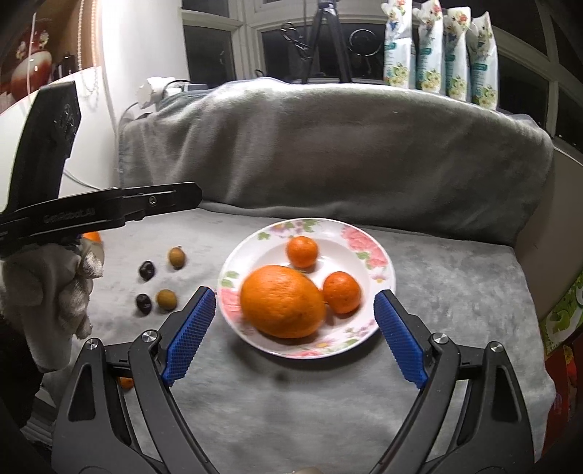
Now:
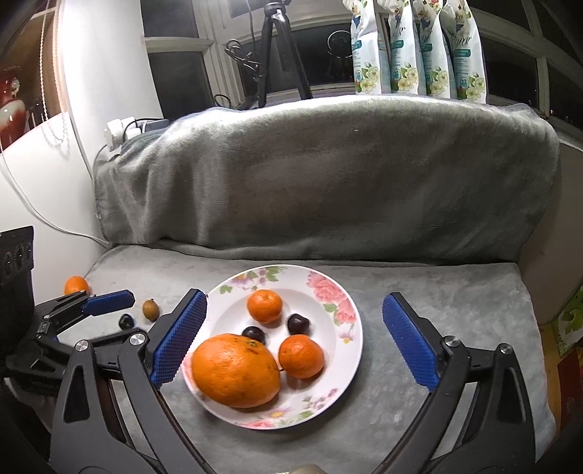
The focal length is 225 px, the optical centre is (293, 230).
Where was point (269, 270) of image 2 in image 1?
[306, 222]
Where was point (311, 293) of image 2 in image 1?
[344, 243]
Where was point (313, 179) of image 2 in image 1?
[353, 147]
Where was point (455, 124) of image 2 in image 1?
[470, 120]
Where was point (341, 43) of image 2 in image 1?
[363, 41]
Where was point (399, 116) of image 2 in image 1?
[428, 107]
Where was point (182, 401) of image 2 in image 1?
[212, 344]
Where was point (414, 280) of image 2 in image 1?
[428, 246]
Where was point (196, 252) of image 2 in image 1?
[223, 209]
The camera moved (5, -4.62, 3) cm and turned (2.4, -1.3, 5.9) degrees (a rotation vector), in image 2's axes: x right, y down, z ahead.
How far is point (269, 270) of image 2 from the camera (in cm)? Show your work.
Same point in image 1: (306, 222)
Lens distortion: small
Corrected for the turn = (306, 222) rotated by (-2.4, 1.3, -5.9) degrees = (311, 230)
Shift in x = 311 − 269 = 42 px
Pixels from centre = 311 − 293 = 18 px
Depth = (focal length × move right − pixels from centre × move ahead) / shift = (225 × 5 − 18 × 3) / 42 = (1125 − 54) / 42 = 1071 / 42 = 25.5 cm
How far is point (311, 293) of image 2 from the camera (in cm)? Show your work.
Same point in image 1: (344, 243)
Lens distortion: small
Corrected for the turn = (344, 243) rotated by (-2.4, 1.3, -5.9) degrees = (351, 247)
Shift in y = 247 − 293 = -46 px
Pixels from centre = 247 − 230 = 17 px
Depth = (focal length × move down − pixels from centre × move ahead) / shift = (225 × (-4.62) − 17 × 3) / (-46) = (-1039.5 − 51) / (-46) = -1090.5 / (-46) = 23.7 cm
